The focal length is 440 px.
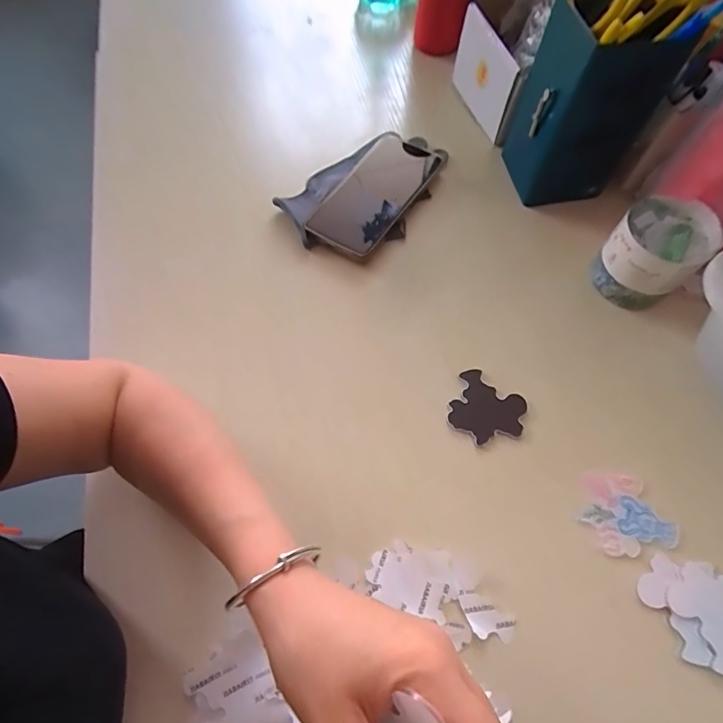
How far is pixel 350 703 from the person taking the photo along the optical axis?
162mm

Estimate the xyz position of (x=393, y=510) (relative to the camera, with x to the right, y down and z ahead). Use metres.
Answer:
(0.025, 0.120, 0.336)

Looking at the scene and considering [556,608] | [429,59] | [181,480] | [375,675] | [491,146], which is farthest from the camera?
[429,59]

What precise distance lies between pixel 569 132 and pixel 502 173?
92 millimetres

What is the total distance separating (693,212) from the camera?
0.416 m

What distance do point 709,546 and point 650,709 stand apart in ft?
0.407

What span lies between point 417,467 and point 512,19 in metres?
0.572

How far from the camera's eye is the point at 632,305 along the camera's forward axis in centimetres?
42.8

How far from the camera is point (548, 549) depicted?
0.326 meters

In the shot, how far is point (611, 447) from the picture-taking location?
367 millimetres

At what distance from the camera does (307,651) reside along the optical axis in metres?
0.175

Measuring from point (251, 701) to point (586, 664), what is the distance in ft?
0.746

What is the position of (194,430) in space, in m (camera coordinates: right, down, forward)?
(-0.107, 0.046, 0.271)

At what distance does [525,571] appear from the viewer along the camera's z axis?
1.041 feet

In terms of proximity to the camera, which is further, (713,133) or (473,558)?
(713,133)

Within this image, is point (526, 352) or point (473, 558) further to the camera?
point (526, 352)

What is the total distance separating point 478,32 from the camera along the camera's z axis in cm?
54.5

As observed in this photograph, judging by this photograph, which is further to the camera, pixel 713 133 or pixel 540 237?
pixel 540 237

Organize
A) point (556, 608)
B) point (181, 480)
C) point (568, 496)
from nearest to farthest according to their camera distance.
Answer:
1. point (181, 480)
2. point (556, 608)
3. point (568, 496)

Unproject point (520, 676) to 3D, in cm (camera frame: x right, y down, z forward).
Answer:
(10.7, 21.4, 28.0)

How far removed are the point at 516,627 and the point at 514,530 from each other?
6.7cm

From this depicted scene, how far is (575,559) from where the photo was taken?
32.4 cm

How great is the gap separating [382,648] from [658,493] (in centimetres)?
28.6
